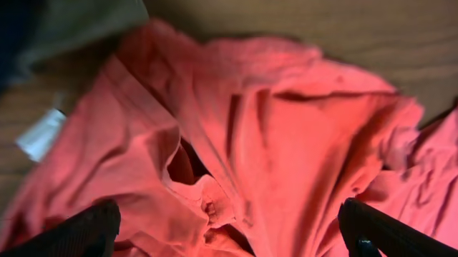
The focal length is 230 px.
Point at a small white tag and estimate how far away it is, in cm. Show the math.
Location: (41, 134)
Edges: (25, 152), (64, 114)
Span in pixels = sqrt((64 - 25)^2 + (152 - 114)^2) = 54 px
True span ≈ 3.5 cm
Distance from the camera = focal length * true span / span in pixels = 230 * 3.5 / 54 = 14.9 cm
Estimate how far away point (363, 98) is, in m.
0.24
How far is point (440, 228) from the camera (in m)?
0.29
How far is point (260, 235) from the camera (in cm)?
19.3
